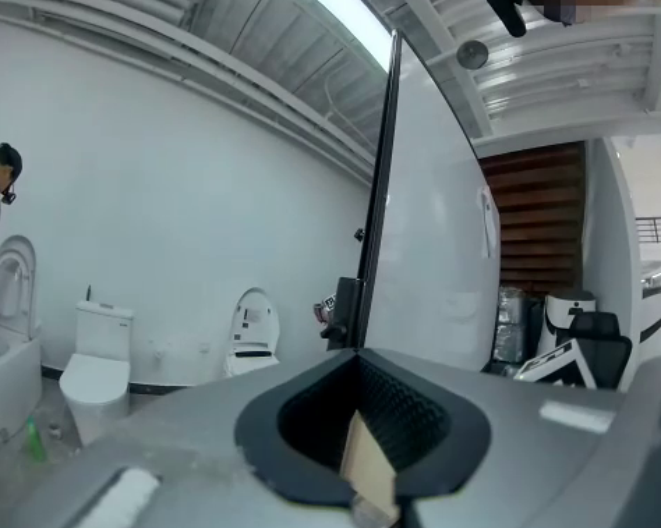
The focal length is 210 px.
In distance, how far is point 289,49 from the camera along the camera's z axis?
1181 millimetres

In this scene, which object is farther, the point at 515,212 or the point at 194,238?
the point at 515,212

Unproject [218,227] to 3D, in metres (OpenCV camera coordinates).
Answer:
(-0.942, -0.286, 1.642)

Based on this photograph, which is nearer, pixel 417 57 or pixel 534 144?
pixel 417 57

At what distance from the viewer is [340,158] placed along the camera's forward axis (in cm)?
230.7

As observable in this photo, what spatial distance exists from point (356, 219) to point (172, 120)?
2247 millimetres

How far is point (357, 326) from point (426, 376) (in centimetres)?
16.5

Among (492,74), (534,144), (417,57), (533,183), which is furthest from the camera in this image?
(533,183)

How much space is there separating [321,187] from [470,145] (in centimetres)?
187.2

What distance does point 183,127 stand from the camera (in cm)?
135.6

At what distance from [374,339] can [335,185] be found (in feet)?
7.904

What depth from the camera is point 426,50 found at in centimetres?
95.5

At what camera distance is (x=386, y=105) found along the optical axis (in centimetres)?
26.8

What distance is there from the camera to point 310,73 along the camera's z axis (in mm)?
1392

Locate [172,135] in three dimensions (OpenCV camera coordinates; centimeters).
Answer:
(-131.6, -99.9, 131.3)

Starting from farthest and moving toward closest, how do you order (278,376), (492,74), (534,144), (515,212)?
1. (515,212)
2. (534,144)
3. (492,74)
4. (278,376)

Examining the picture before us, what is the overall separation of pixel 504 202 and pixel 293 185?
2.413 metres

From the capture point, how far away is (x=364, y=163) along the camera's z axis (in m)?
2.284

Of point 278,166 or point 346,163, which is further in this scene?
point 346,163

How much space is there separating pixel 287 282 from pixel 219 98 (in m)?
1.823

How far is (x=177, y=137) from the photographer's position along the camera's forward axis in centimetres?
134.3

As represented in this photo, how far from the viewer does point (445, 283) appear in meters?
0.412

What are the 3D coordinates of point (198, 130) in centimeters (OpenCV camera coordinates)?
(-115.7, -111.0, 144.0)
